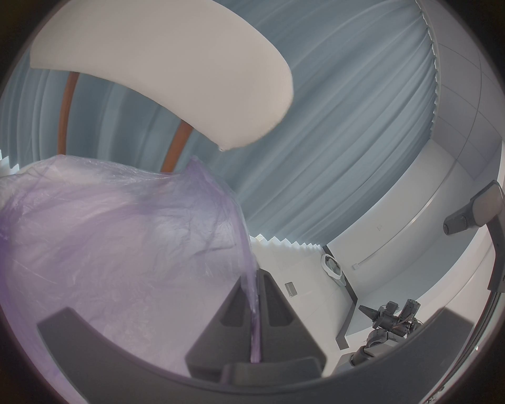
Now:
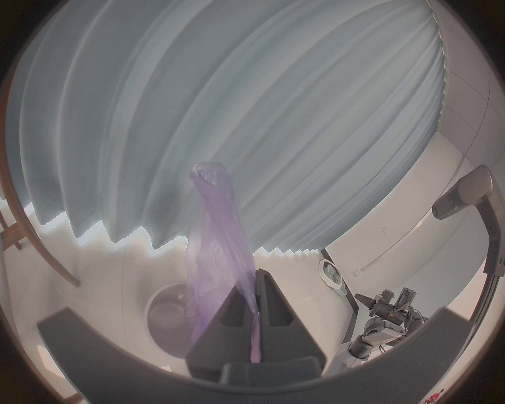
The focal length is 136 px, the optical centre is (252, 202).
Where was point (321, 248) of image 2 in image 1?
[323, 244]
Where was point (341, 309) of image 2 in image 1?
[340, 299]
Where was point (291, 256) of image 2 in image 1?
[297, 248]
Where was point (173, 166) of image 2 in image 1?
[232, 173]
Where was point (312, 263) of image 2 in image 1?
[315, 257]
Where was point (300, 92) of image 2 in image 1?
[308, 131]
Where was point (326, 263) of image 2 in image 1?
[327, 258]
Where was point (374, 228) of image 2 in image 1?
[370, 227]
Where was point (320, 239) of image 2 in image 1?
[322, 234]
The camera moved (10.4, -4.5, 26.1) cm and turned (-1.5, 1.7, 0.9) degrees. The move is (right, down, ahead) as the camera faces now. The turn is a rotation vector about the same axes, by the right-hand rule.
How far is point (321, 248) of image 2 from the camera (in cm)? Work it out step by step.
Match in image 1: (323, 244)
Lens distortion: too large to triangulate
Depth by eye ~ 163.9 cm
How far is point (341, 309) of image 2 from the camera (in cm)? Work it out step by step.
Match in image 1: (340, 299)
Lens distortion: too large to triangulate
Depth by eye ~ 107.3 cm
